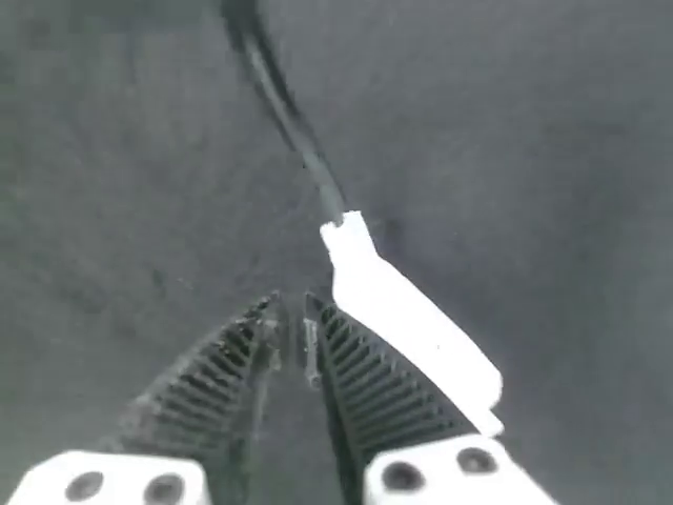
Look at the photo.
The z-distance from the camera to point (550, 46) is 6.0 inches.
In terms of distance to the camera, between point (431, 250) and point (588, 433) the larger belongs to point (588, 433).
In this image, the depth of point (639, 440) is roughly 8.1 inches.
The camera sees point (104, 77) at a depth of 5.4 inches.
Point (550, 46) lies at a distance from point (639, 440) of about 6.6 inches.
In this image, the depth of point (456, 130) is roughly 6.1 inches.
